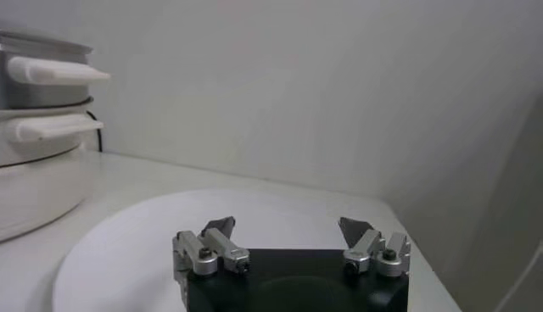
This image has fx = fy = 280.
In terms of distance to the camera, between the steamer at (38, 50) and the surface at (334, 96) the larger belongs to the surface at (334, 96).
The scene depth at the surface at (204, 49) is five hundred fifty-six millimetres.
In terms of distance to the camera, between the surface at (388, 178) and the surface at (92, 247) the larger belongs to the surface at (388, 178).
The z-distance from the camera to the surface at (446, 120) is five hundred forty-seven millimetres.
